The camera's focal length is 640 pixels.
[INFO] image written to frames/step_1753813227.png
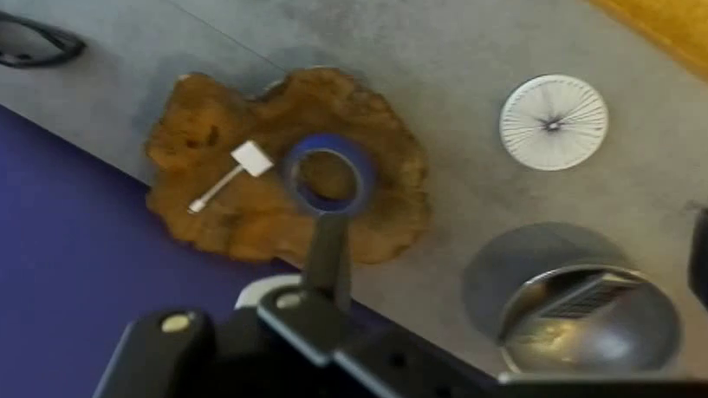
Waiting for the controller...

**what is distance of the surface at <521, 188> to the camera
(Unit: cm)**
~67.8 cm

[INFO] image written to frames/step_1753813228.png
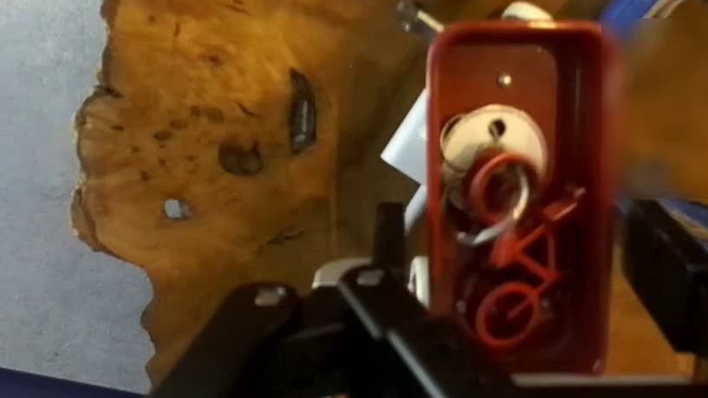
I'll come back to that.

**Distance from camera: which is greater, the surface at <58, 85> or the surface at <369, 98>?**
the surface at <58, 85>

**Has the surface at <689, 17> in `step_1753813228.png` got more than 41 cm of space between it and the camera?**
no

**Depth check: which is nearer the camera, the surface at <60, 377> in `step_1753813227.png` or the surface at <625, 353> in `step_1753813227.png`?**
the surface at <60, 377> in `step_1753813227.png`

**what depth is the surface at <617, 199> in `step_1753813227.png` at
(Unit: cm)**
~66.1 cm

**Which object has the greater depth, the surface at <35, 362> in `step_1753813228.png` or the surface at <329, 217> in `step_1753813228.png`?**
the surface at <35, 362> in `step_1753813228.png`

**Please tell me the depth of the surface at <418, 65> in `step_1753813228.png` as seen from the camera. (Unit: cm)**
~20.0 cm

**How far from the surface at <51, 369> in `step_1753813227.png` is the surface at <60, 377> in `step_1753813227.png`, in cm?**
~1.0 cm

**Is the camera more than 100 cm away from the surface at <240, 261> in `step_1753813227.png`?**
no

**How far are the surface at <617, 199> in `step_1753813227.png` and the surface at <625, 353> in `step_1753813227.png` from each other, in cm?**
~19.9 cm

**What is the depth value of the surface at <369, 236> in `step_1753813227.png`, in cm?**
~72.2 cm

